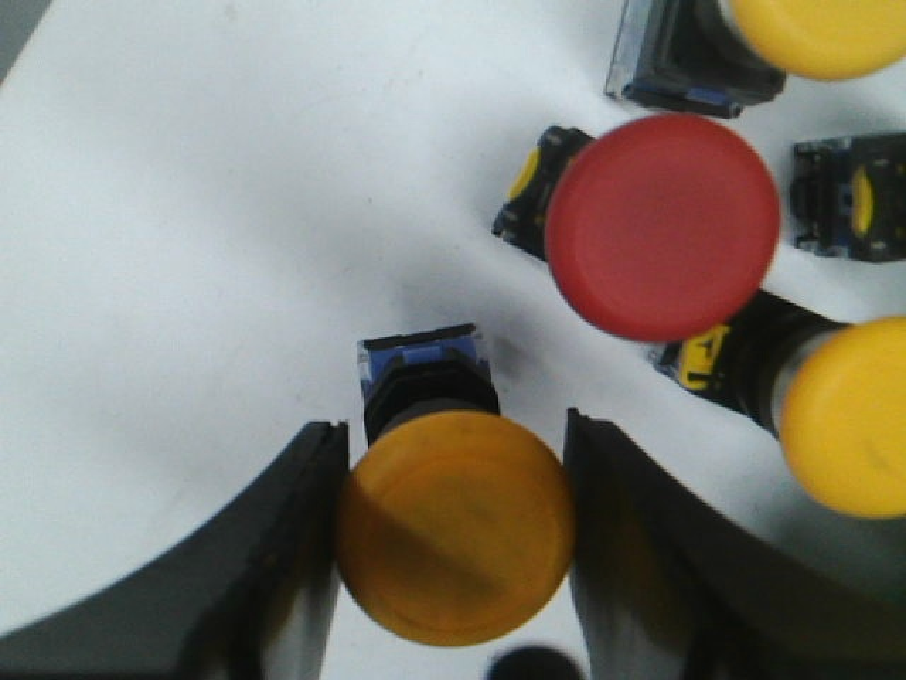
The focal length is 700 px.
If the camera photo were rotated 360 degrees, which side of the yellow button near 457,520 would the red button near 661,230 appear on: left or right? -> right
If the image is rotated 180 degrees, which side of the red button near 661,230 does the yellow button near 457,520 end up on: right or left? -> right
